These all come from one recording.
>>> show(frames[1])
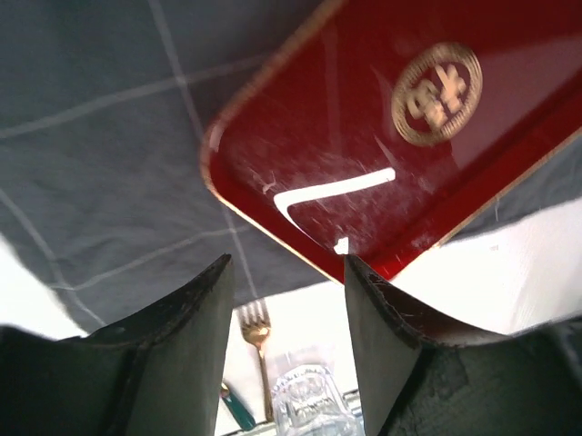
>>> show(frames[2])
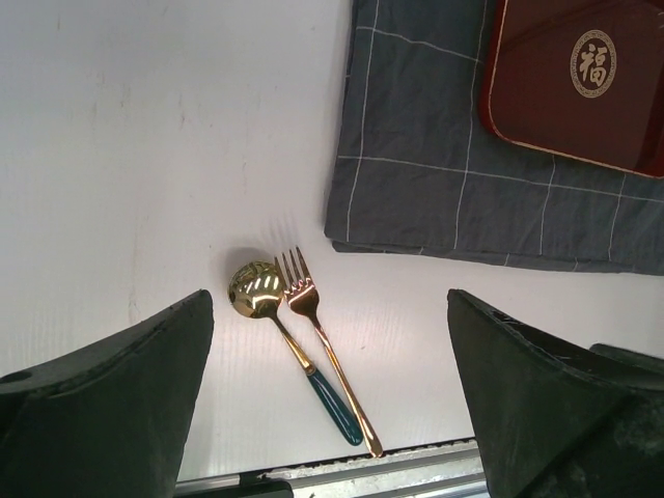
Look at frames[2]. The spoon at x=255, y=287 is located 13.0cm from the end effector's fingertips.
